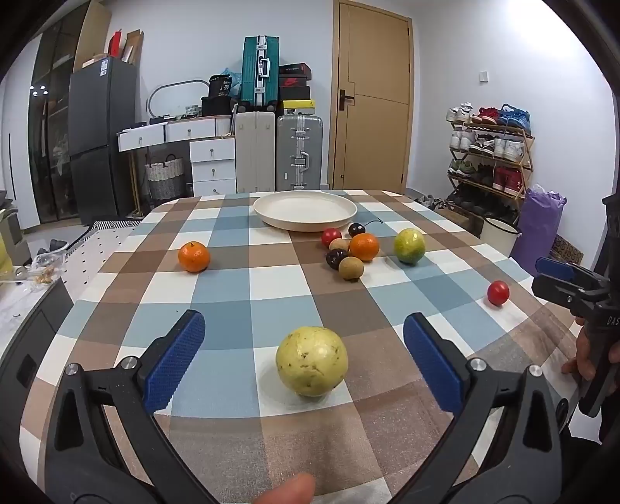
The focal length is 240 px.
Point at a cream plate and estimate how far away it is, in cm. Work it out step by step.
Pixel: (291, 210)
Opposite edges: (255, 211), (356, 211)
Size in the image = 356 - 255 = 101 px
Actual size ~ 23.2 cm
Distance from the camera = focal length * actual size / size in the image = 240 * 23.2 / 101 = 55.1 cm
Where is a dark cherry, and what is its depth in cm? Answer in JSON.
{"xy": [334, 256], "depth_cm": 35.2}
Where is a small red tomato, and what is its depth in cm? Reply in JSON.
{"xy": [498, 293], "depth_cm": 25.7}
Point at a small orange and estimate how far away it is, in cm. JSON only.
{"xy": [194, 258], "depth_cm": 31.8}
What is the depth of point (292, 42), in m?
1.96
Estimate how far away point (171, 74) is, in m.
1.76
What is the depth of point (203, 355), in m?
0.20
